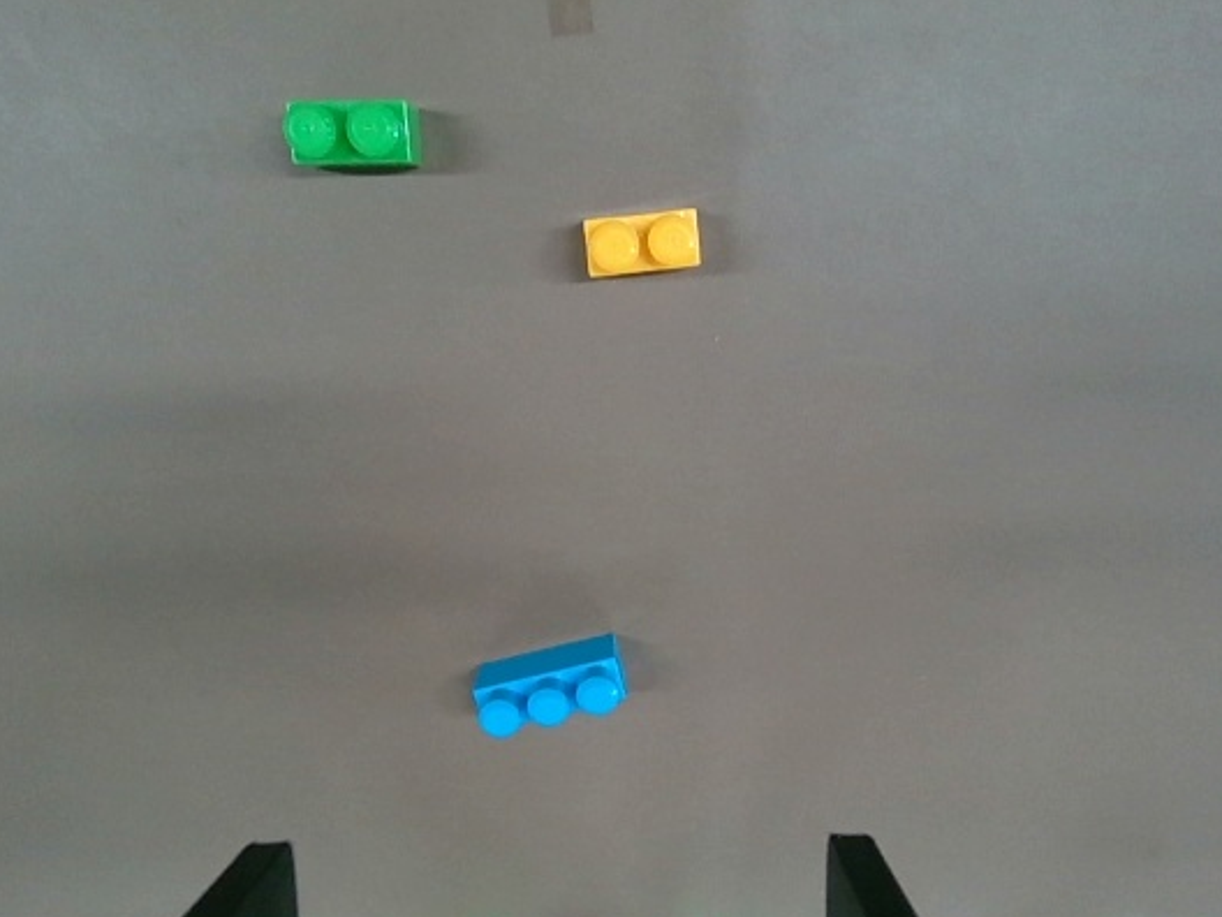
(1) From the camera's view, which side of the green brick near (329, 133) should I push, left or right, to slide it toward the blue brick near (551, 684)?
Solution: left
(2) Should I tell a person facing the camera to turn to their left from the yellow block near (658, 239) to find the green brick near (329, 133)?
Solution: no
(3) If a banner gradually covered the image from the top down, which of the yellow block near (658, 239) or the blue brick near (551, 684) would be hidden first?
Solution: the yellow block
